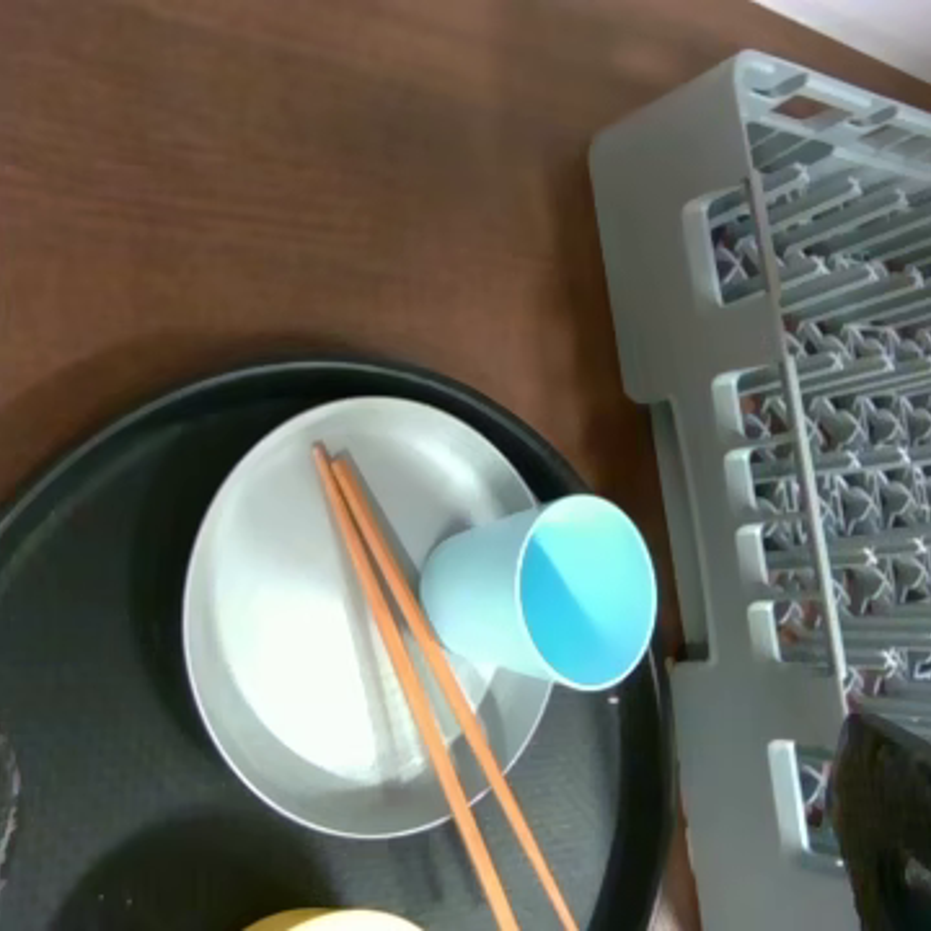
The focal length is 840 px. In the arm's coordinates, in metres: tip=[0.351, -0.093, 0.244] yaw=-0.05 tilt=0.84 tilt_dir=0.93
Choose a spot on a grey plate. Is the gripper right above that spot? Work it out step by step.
Grey plate: pixel (301, 702)
Going straight down, the gripper lands at: (61, 676)
Offset right in the picture: about 0.096 m
Offset up in the picture: about -0.011 m
Picture right, in the arm's axes = (cos(yaw), sin(yaw)) = (cos(-0.05), sin(-0.05)) = (0.999, -0.050)
Picture up, in the arm's axes = (-sin(yaw), cos(yaw)) = (0.050, 0.999)
Move = offset right * picture right + offset up * picture up = 0.096 * (0.999, -0.050) + (-0.011) * (0.050, 0.999) = (0.095, -0.016) m
Goal = tip + move = (0.351, -0.093) + (0.095, -0.016) = (0.446, -0.109) m
Distance to move = sqrt(0.095^2 + (-0.016)^2) = 0.096 m
Lined up (within 0.02 m)? 0.096 >= 0.02, so no
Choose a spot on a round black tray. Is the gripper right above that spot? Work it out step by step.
Round black tray: pixel (151, 849)
Going straight down, the gripper lands at: (61, 676)
Offset right in the picture: about 0.038 m
Offset up in the picture: about -0.064 m
Picture right, in the arm's axes = (cos(yaw), sin(yaw)) = (cos(-0.05), sin(-0.05)) = (0.999, -0.050)
Picture up, in the arm's axes = (-sin(yaw), cos(yaw)) = (0.050, 0.999)
Move = offset right * picture right + offset up * picture up = 0.038 * (0.999, -0.050) + (-0.064) * (0.050, 0.999) = (0.035, -0.066) m
Goal = tip + move = (0.351, -0.093) + (0.035, -0.066) = (0.386, -0.159) m
Distance to move = sqrt(0.035^2 + (-0.066)^2) = 0.075 m
Lined up (within 0.02 m)? 0.075 >= 0.02, so no
